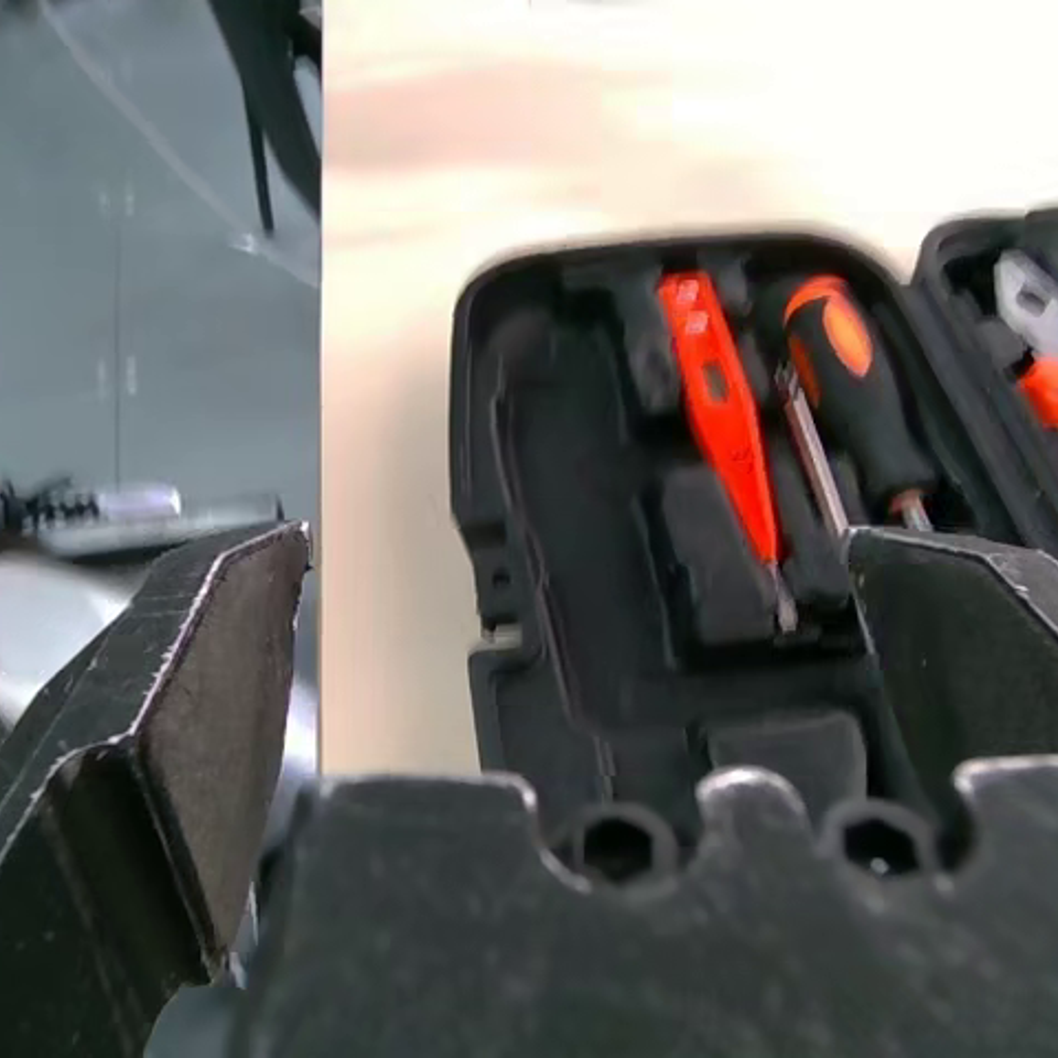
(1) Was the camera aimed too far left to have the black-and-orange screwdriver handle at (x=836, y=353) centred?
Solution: yes
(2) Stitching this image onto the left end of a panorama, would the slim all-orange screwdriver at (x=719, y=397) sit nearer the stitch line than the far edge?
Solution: yes
